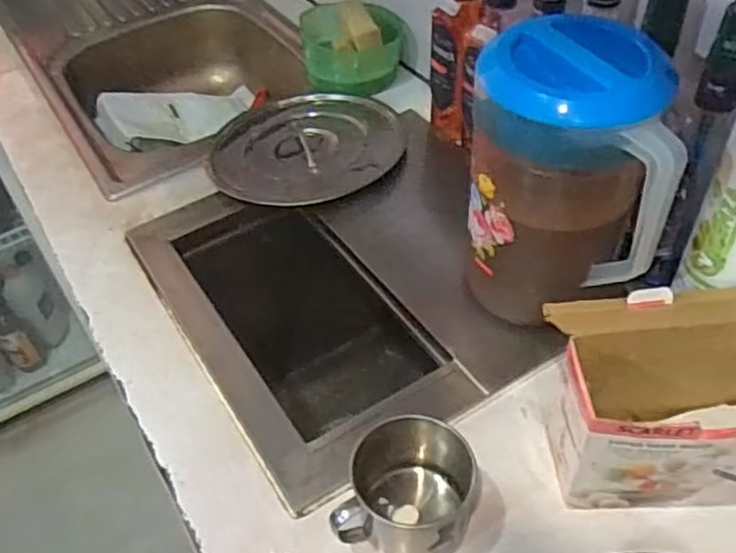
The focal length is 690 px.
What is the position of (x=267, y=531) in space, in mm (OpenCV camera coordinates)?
(-86, 217, 583)

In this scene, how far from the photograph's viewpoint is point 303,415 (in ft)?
3.606

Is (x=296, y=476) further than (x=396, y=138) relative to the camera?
No

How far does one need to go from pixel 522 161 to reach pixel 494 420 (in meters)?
0.237

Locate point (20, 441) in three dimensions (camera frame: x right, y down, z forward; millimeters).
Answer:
(-912, 433, 1765)

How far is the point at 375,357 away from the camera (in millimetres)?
1114

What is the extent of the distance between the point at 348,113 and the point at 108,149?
1.187ft

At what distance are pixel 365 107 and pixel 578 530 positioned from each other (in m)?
0.620

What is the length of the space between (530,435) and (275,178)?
469mm

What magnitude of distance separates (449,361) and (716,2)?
1.327ft

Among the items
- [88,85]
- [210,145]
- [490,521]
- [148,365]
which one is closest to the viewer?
[490,521]

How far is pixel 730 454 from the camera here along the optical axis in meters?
0.522

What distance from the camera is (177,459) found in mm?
634

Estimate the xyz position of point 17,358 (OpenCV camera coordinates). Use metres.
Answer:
(-0.890, 0.208, 1.707)

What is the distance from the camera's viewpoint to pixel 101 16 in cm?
130.5

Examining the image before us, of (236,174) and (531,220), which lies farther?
(236,174)

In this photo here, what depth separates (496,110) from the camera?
56.2 cm

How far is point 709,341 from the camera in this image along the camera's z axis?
0.566 meters

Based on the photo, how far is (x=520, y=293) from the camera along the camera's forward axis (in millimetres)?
717

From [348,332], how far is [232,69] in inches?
23.60

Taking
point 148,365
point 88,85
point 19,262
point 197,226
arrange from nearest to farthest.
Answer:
point 148,365 < point 197,226 < point 88,85 < point 19,262

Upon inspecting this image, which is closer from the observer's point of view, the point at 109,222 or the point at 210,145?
the point at 109,222

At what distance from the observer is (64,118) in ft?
3.472
